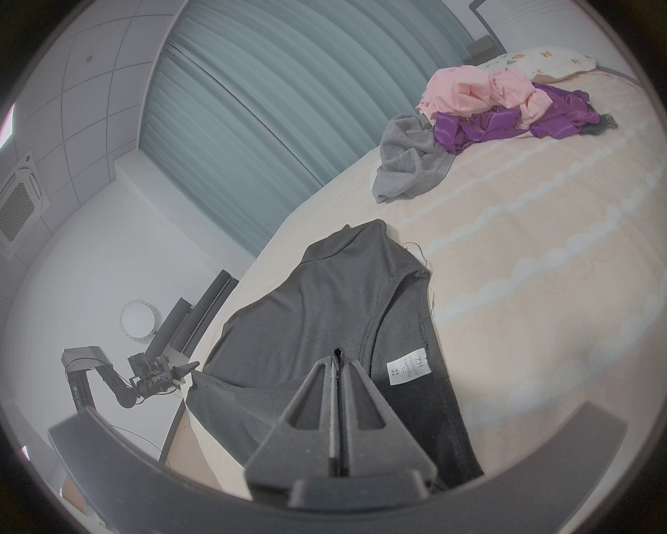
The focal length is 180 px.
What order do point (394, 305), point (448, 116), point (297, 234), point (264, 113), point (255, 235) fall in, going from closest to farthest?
1. point (394, 305)
2. point (448, 116)
3. point (297, 234)
4. point (264, 113)
5. point (255, 235)

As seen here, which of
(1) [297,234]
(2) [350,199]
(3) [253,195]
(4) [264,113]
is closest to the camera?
(2) [350,199]

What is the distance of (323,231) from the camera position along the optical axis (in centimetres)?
47.9

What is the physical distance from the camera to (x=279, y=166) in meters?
1.557

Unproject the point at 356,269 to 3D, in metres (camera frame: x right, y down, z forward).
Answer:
(0.032, 0.003, 0.239)

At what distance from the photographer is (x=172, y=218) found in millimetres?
1872

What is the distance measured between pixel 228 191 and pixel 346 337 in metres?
2.396

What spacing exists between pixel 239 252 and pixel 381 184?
2727 millimetres

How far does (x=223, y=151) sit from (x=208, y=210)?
3.236 ft

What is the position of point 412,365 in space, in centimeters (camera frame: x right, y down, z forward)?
(5.8, 7.2, 11.6)

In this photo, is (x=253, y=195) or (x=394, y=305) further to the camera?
(x=253, y=195)

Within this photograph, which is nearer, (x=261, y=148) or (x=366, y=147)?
(x=366, y=147)

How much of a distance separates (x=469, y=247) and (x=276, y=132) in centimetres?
178.1

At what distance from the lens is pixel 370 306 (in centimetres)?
18.2

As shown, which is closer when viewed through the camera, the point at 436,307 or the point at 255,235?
the point at 436,307

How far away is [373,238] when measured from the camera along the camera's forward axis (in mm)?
246

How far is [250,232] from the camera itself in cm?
235.6

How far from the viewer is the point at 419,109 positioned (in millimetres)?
280

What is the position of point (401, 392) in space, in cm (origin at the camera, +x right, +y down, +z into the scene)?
(4.8, 8.8, 10.6)

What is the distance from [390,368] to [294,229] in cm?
79.7

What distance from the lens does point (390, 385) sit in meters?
0.115

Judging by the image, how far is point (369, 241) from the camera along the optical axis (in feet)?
0.821

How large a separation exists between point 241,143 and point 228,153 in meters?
0.219
